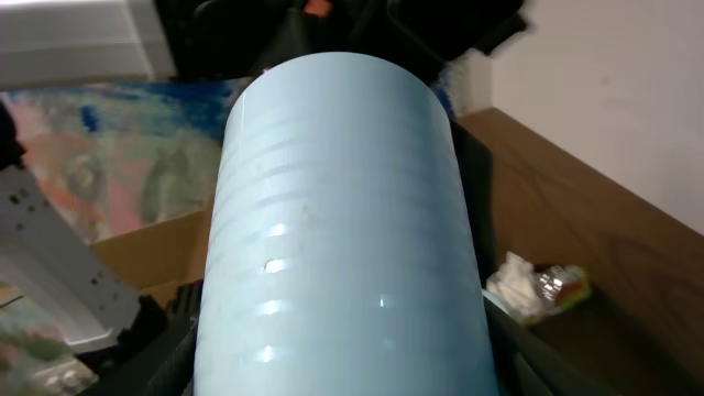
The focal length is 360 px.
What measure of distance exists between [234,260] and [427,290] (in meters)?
0.039

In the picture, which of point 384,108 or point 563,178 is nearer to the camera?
point 384,108

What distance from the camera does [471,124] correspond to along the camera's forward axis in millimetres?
915

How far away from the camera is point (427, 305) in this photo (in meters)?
0.065

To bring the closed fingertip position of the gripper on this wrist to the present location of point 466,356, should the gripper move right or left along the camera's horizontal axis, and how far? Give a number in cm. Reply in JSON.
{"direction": "right", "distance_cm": 2.2}

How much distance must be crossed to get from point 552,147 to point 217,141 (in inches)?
30.97

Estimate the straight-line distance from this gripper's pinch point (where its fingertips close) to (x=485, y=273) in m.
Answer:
0.072

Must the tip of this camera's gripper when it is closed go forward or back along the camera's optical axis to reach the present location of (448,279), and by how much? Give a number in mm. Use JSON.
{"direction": "back", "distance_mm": 25}

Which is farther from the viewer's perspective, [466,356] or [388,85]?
[388,85]

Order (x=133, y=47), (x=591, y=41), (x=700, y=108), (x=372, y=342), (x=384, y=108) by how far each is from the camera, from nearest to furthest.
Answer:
(x=372, y=342), (x=384, y=108), (x=133, y=47), (x=700, y=108), (x=591, y=41)

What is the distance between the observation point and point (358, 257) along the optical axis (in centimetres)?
6.5

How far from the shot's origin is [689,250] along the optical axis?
482 mm

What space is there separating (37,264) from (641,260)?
0.696m

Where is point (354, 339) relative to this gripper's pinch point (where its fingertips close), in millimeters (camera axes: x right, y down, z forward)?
(1, -11, -36)

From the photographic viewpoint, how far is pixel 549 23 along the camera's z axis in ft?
2.186

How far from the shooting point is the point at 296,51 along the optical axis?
129 millimetres

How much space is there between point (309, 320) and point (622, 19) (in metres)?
0.674

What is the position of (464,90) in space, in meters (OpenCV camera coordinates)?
(0.303, -0.275, 0.930)

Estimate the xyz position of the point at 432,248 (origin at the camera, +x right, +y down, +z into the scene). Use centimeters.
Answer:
(1.7, 1.0, 7.1)

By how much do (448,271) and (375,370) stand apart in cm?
2.5

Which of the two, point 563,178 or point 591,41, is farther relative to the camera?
point 563,178

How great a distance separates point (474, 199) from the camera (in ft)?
0.528

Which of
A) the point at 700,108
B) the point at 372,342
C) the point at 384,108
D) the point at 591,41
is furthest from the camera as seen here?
the point at 591,41

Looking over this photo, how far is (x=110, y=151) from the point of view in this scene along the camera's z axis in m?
0.879

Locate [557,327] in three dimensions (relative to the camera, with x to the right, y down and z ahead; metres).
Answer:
(0.257, 0.161, 0.436)

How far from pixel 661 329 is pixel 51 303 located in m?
0.642

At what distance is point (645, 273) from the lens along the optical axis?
0.469m
